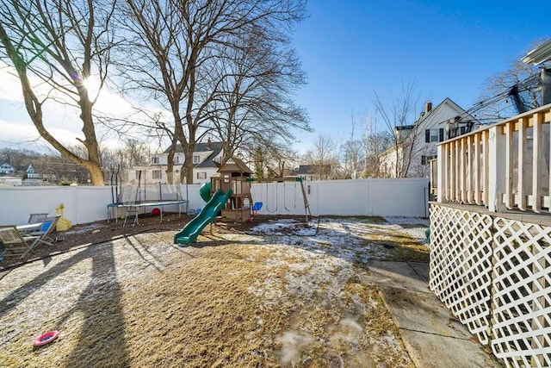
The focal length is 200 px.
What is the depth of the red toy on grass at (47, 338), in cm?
200.4
